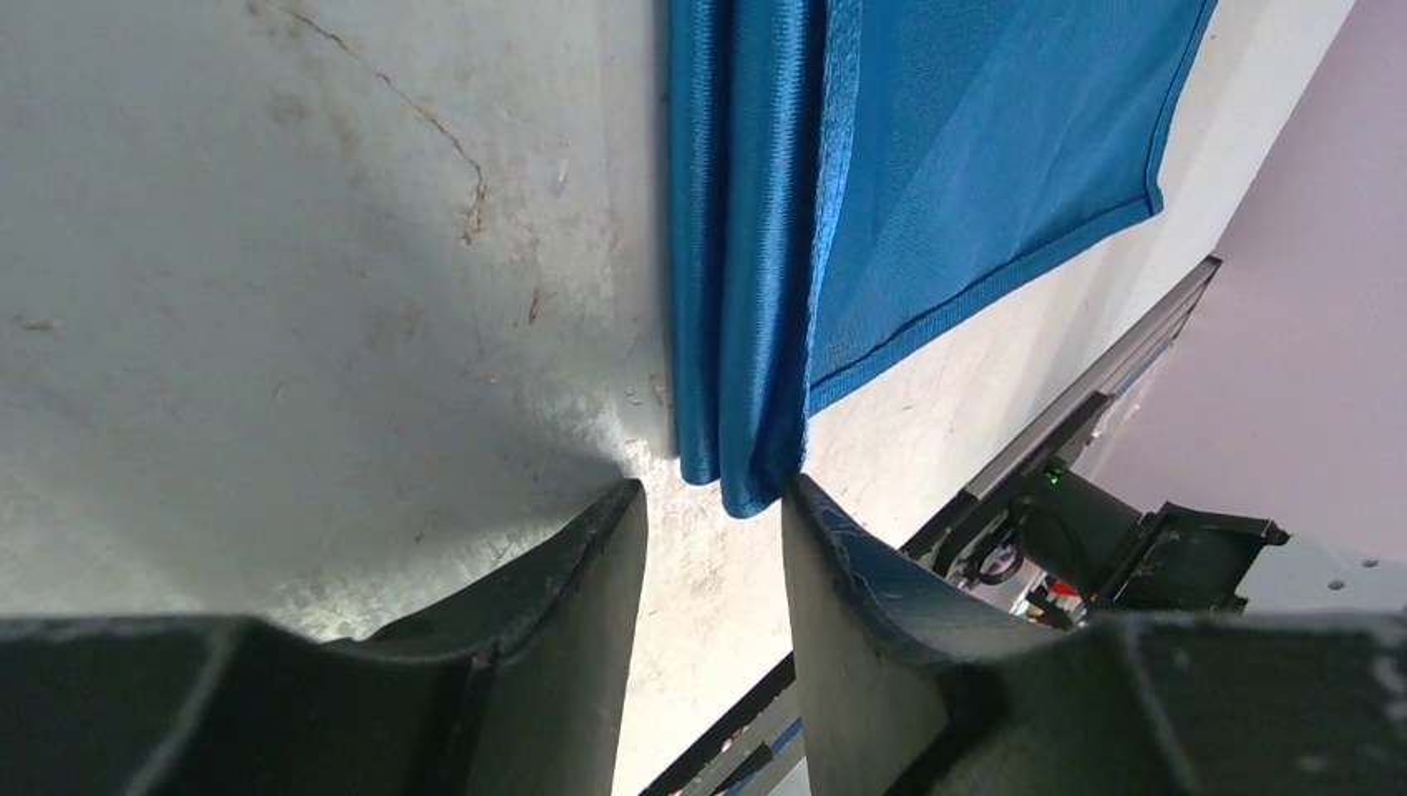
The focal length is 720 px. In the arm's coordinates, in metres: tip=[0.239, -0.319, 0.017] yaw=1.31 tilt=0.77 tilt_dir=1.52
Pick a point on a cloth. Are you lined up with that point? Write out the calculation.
Cloth: at (916, 140)
Going straight down, the gripper lands at: (686, 475)
Error right in the image ≈ 0.070 m
Error up in the image ≈ 0.053 m
Image right, in the arm's axes = (cos(yaw), sin(yaw)) = (cos(1.31), sin(1.31)) = (0.258, 0.966)
Image up, in the arm's axes = (-sin(yaw), cos(yaw)) = (-0.966, 0.258)
Move = error right × image right + error up × image up = 0.070 × (0.258, 0.966) + 0.053 × (-0.966, 0.258) = (-0.033, 0.081) m
Goal = tip + move = (0.239, -0.319) + (-0.033, 0.081) = (0.206, -0.238) m
Distance to move = √((-0.033)² + 0.081²) = 0.087 m
Lined up (within 0.02 m)? 0.087 ≥ 0.02, so no
